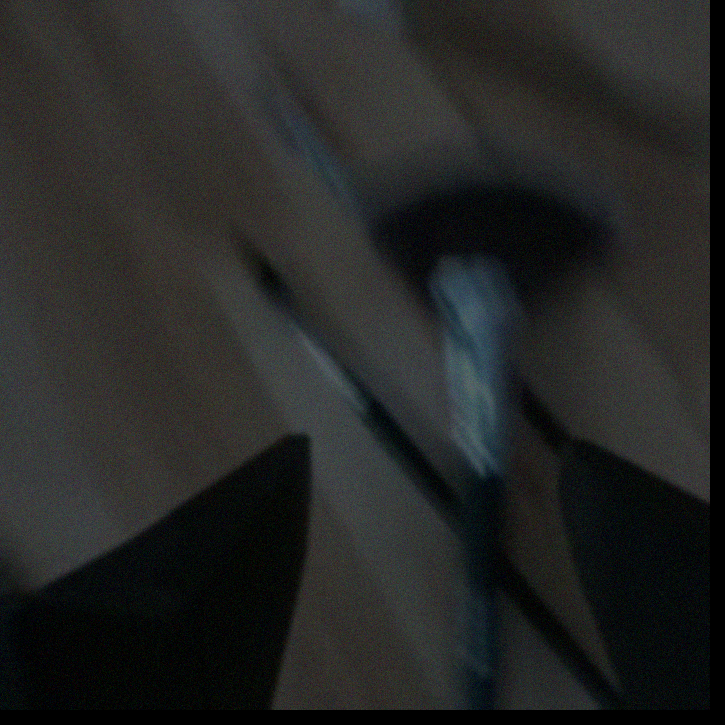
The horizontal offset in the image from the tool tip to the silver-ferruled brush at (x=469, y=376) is 11mm to the right.
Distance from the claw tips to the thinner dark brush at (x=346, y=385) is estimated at 70mm.
